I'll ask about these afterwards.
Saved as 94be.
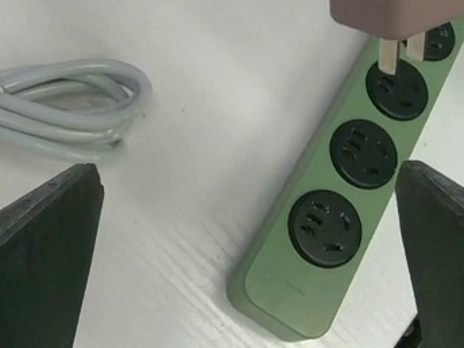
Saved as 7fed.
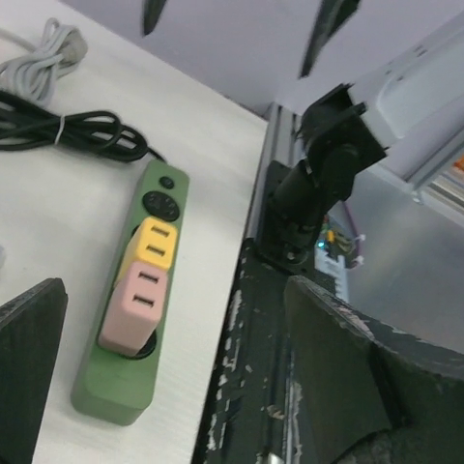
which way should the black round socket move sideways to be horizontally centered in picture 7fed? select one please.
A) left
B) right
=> B) right
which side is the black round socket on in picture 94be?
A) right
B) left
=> A) right
